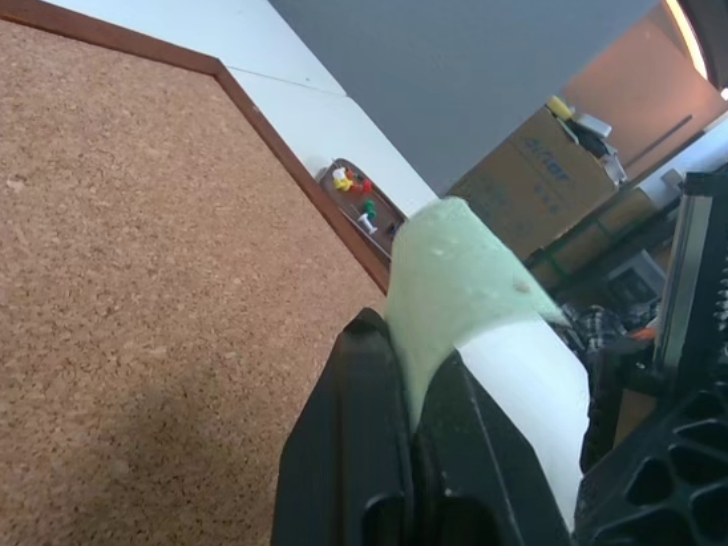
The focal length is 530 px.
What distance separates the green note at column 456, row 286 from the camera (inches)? 3.3
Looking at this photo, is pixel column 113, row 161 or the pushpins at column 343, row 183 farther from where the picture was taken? pushpins at column 343, row 183
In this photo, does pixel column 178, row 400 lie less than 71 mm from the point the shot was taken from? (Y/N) N
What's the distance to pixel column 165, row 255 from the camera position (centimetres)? 17.1
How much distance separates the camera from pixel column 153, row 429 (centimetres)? 12.6
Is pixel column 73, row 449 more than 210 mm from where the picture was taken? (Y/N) N
